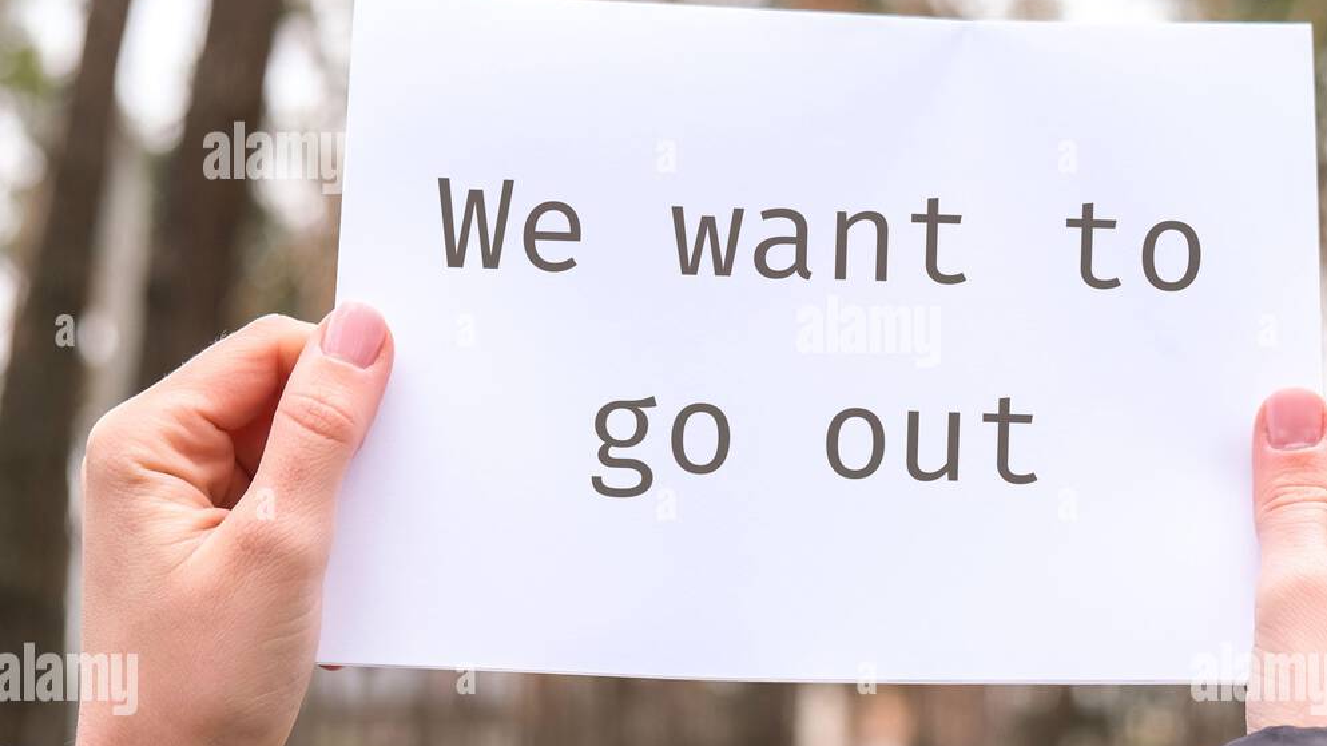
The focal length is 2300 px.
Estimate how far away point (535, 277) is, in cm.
49.7
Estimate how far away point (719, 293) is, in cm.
50.0
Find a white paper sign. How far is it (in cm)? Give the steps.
Location: (814, 345)
Edge pixels: (341, 297), (1314, 324)
Span in pixels = √((1314 − 341)² + (324 − 297)²) = 973 px
Physical span ≈ 21.2 cm
Distance = focal length × physical span / span in pixels = 2300 × 21.2 / 973 = 50.1 cm
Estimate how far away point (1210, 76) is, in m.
0.516
